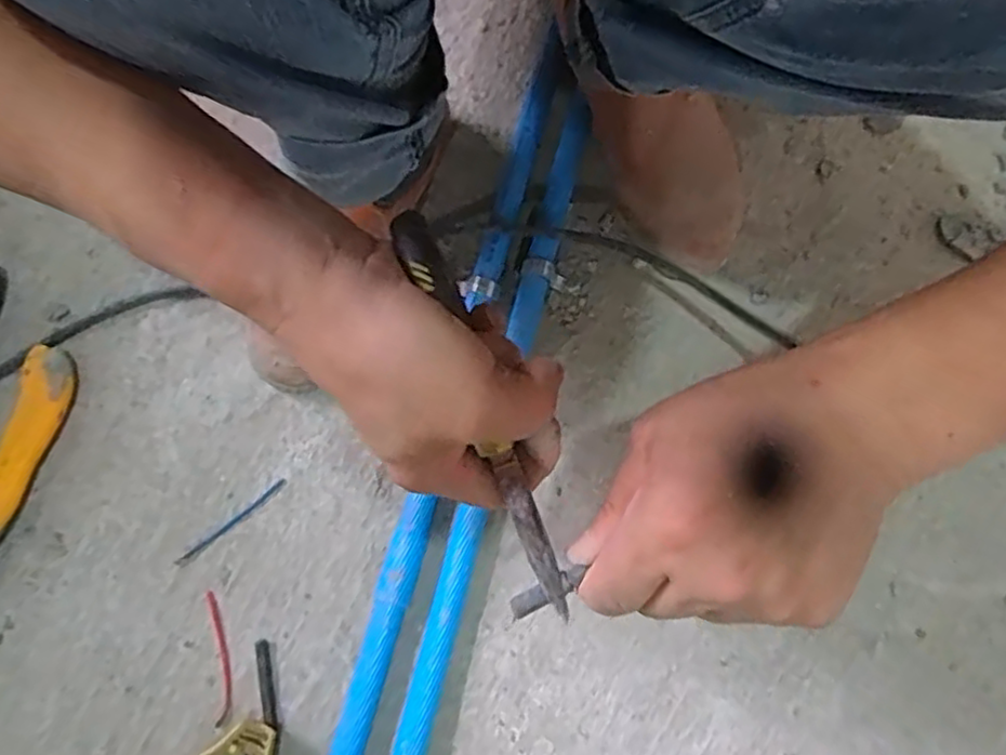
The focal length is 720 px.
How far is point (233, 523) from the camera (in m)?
0.500
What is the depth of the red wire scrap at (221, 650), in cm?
47.9
